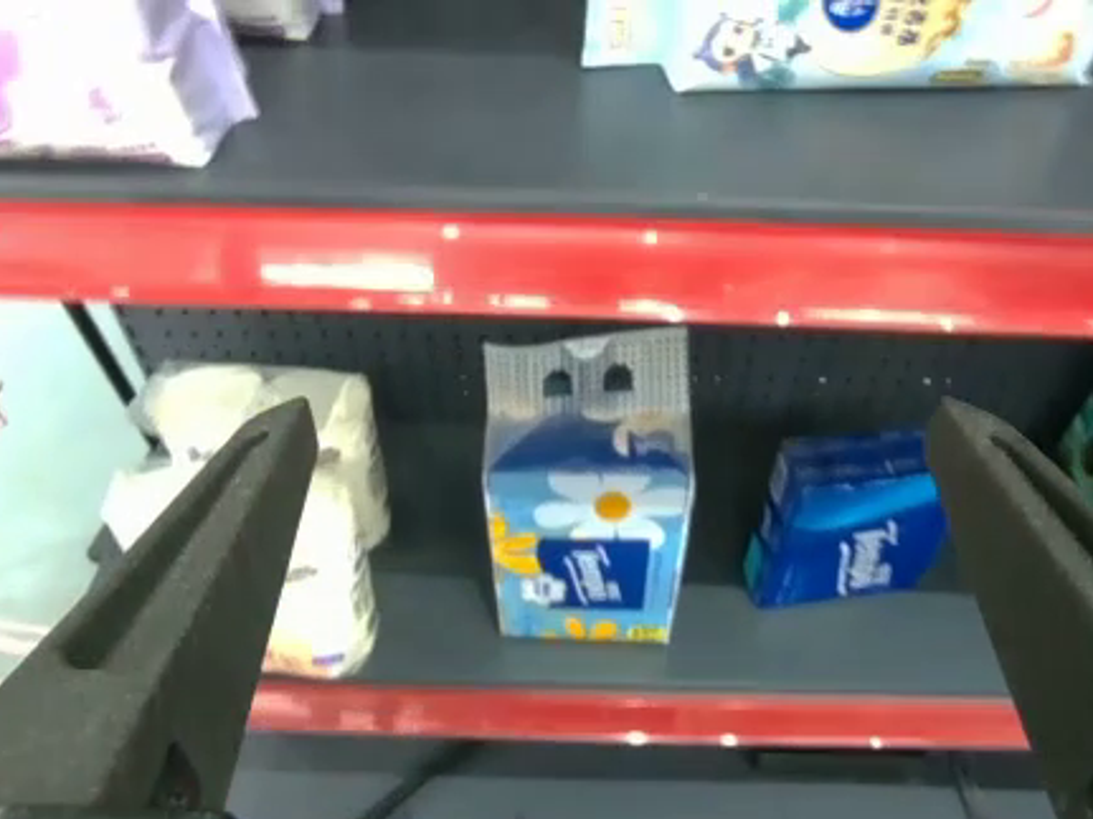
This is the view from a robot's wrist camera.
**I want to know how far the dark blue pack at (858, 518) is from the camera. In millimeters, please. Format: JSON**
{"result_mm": 603}

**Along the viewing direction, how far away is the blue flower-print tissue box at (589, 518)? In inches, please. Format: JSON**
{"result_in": 21.6}

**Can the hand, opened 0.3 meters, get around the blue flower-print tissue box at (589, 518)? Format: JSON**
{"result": true}

